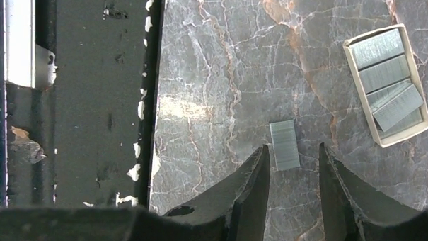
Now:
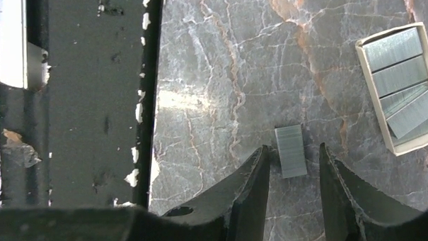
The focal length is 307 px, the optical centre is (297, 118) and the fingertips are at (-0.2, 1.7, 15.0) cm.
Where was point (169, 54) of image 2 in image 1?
[169, 54]
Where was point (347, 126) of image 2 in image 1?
[337, 121]
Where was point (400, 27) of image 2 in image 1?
[383, 29]
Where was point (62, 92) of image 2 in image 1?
[68, 91]
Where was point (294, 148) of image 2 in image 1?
[287, 142]
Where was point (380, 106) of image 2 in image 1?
[366, 102]
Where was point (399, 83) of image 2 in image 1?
[384, 81]
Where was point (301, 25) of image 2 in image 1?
[293, 27]
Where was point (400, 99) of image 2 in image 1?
[384, 95]
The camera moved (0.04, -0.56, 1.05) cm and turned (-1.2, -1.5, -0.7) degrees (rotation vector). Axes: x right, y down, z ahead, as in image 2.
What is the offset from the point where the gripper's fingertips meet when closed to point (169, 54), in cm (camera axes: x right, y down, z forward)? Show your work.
Match in image 1: (169, 54)
Lens distortion: small
Corrected for the turn = (169, 54) rotated by (1.2, 1.5, 0.7) degrees = (179, 46)
Shift in x = 179 - 169 = 10 px
Pixels from centre = 179 - 297 = -118 px
Depth = (focal length * move right - pixels from centre * move ahead) / shift = (307 * 0.04 - (-118) * 1.05) / 10 = (12.28 - (-123.9)) / 10 = 136.18 / 10 = 13.6 cm
Right of the camera = (x - centre x) * depth / focal length = (169 - 297) * 13.6 / 307 = -5.7 cm
Down from the camera = (y - centre y) * depth / focal length = (54 - 118) * 13.6 / 307 = -2.8 cm
From the fingertips = (right, down, depth) - fingertips = (-5.7, -2.8, 13.6) - (-0.2, 1.7, 15.0) = (-5.5, -4.5, -1.4) cm
Between the fingers? no
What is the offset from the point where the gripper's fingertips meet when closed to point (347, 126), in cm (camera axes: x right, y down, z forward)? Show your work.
Match in image 1: (337, 121)
Lens distortion: small
Corrected for the turn = (337, 121) rotated by (1.2, 1.5, 0.7) degrees = (345, 115)
Shift in y = 115 - 126 = -11 px
Pixels from centre = 115 - 118 = -3 px
Depth = (focal length * move down - pixels from centre * move ahead) / shift = (307 * (-0.56) - (-3) * 1.05) / (-11) = (-171.92 - (-3.15)) / (-11) = -168.77 / (-11) = 15.3 cm
Right of the camera = (x - centre x) * depth / focal length = (347 - 297) * 15.3 / 307 = 2.5 cm
Down from the camera = (y - centre y) * depth / focal length = (126 - 118) * 15.3 / 307 = 0.4 cm
From the fingertips = (right, down, depth) - fingertips = (2.5, 0.4, 15.3) - (-0.2, 1.7, 15.0) = (2.7, -1.3, 0.3) cm
Between the fingers? maybe
